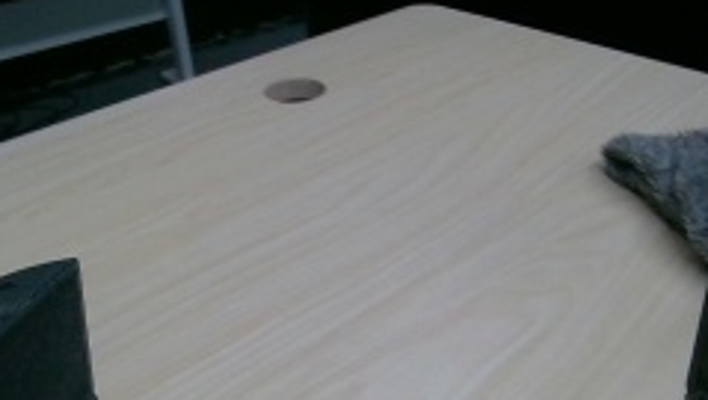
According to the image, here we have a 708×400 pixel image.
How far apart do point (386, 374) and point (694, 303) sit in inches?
5.97

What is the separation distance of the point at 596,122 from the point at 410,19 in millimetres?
270

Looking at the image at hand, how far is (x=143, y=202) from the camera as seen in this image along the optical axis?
39.0 cm

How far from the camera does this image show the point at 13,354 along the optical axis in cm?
7.2

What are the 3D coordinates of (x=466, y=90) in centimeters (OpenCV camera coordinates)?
(8.8, -8.5, 51.4)

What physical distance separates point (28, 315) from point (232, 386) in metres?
0.204

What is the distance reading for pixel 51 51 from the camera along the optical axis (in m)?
2.234

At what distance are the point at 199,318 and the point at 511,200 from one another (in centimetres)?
19.3

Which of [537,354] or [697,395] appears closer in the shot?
[697,395]

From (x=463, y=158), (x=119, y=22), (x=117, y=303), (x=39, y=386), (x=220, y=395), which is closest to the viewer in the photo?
(x=39, y=386)

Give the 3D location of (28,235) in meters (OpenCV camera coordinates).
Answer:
(-0.189, 0.021, 0.365)

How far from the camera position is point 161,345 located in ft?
0.945

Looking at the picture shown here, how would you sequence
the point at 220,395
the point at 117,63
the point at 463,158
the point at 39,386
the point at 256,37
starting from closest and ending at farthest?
the point at 39,386 < the point at 220,395 < the point at 463,158 < the point at 117,63 < the point at 256,37

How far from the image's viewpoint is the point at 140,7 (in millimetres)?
2102

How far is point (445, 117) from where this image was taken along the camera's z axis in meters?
0.475

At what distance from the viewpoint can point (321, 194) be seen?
39.3 centimetres

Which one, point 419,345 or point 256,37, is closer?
point 419,345

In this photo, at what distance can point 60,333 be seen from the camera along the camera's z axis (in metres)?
0.083

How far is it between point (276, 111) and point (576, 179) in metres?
0.223

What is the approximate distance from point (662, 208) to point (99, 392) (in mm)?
301

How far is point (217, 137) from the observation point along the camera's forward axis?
0.460 metres

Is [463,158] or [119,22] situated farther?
[119,22]

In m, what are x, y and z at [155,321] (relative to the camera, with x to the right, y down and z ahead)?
(-0.095, 0.058, 0.302)
